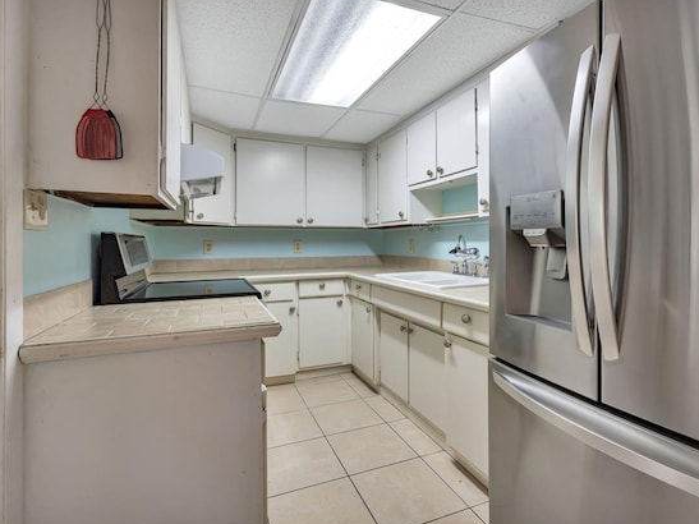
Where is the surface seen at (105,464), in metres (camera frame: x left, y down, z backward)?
(0.64, 0.54, -0.95)

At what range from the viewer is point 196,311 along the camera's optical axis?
1.31m

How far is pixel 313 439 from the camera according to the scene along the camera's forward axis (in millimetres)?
2023

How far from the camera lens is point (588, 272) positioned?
0.77m

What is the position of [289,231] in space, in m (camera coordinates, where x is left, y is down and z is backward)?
(0.57, -0.29, -3.41)

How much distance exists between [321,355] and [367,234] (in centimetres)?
139

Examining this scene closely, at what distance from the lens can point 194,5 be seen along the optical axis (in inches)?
57.6

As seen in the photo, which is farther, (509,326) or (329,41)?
(329,41)

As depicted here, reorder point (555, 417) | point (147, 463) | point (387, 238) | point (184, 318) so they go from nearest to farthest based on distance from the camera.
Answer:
point (555, 417) < point (147, 463) < point (184, 318) < point (387, 238)

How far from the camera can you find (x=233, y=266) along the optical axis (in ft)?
10.5

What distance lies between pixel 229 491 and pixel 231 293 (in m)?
0.84

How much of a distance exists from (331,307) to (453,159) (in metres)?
1.48

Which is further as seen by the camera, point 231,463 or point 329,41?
point 329,41

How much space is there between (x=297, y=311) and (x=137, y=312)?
158 cm

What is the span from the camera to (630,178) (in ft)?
2.26

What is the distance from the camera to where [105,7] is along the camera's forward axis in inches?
38.1

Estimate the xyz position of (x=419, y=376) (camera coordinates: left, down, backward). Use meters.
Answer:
(-0.41, 0.66, -2.02)

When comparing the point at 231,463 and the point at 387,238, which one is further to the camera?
the point at 387,238

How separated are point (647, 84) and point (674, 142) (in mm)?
132

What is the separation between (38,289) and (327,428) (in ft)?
5.37

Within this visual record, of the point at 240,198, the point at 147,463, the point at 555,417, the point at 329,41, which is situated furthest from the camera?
the point at 240,198

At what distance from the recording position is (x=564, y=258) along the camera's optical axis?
0.92 meters

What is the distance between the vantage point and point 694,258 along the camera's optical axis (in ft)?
1.99
